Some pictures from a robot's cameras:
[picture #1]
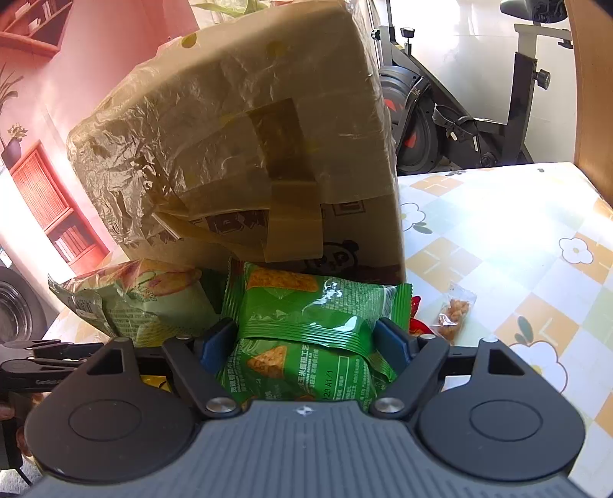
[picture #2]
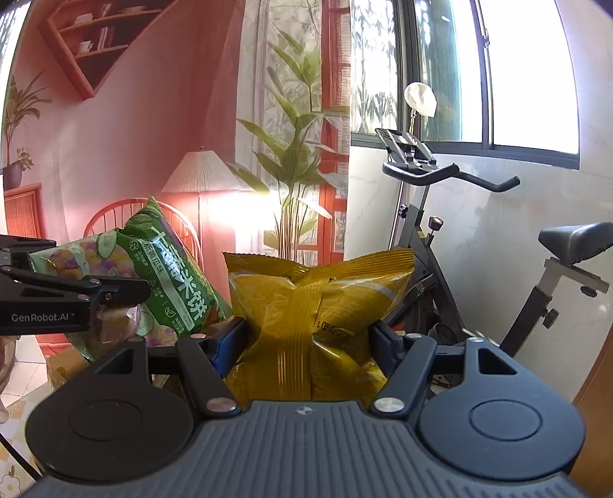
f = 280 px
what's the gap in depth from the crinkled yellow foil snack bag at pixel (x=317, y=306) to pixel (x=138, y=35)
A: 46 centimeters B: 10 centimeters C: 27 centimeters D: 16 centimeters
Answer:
A
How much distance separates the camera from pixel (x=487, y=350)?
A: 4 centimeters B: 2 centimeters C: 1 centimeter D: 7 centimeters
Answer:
D
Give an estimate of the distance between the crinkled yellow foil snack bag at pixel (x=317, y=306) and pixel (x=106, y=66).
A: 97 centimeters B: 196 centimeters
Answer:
A
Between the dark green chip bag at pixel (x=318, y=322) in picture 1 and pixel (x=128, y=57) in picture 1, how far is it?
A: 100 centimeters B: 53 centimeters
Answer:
A
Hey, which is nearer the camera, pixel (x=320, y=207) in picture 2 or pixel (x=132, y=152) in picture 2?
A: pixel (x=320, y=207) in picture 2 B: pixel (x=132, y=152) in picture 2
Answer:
B
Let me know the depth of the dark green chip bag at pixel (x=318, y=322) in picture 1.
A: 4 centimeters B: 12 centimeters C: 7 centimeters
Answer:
B
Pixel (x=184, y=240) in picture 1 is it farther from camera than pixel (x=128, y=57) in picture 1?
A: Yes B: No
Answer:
B
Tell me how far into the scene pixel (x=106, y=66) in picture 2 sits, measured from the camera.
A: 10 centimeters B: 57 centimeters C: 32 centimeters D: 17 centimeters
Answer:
B
